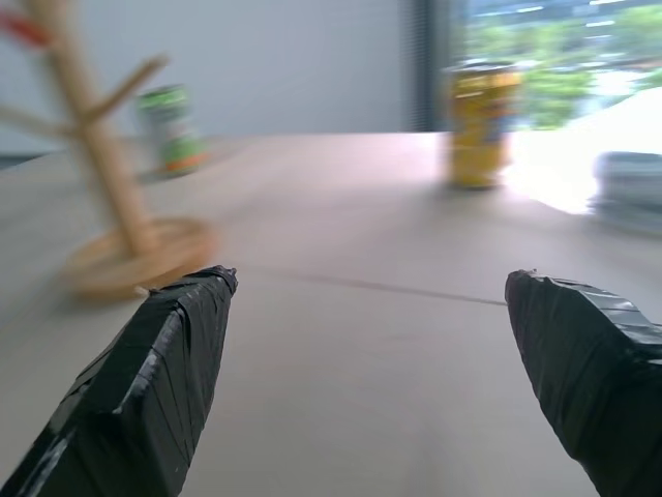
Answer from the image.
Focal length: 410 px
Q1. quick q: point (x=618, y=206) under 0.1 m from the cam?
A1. no

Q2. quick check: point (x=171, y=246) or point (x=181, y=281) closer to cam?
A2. Pretty sure it's point (x=181, y=281).

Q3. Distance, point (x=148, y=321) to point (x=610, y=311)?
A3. ~0.077 m

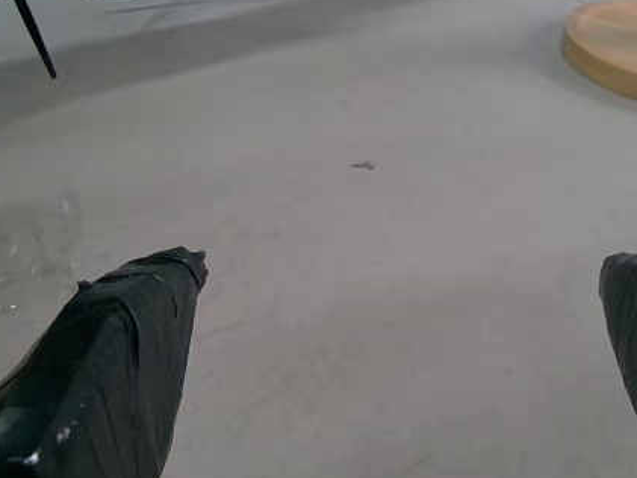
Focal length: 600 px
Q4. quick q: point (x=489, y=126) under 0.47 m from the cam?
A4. yes

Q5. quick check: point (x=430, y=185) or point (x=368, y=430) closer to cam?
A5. Pretty sure it's point (x=368, y=430).

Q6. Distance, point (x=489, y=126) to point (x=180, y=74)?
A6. ~0.156 m

